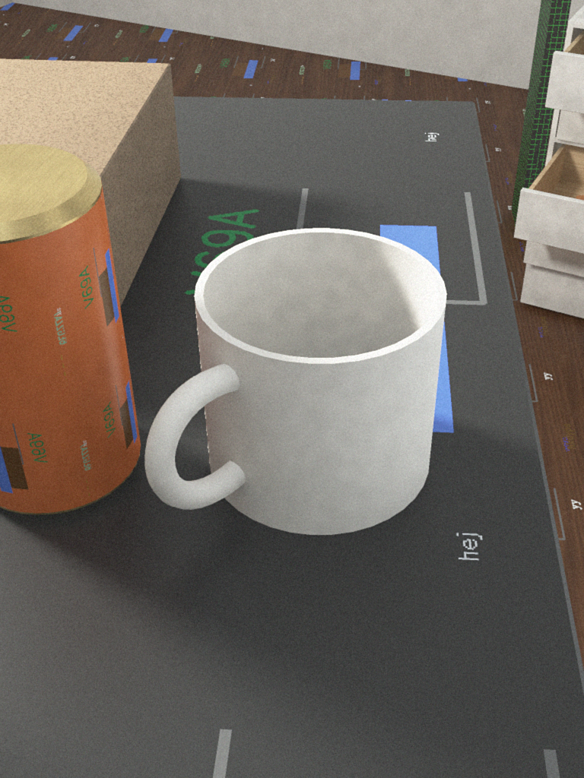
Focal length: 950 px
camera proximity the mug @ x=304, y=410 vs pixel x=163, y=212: mug @ x=304, y=410
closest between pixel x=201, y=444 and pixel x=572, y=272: pixel x=201, y=444
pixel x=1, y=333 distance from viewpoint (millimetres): 301
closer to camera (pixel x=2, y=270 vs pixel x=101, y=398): pixel x=2, y=270
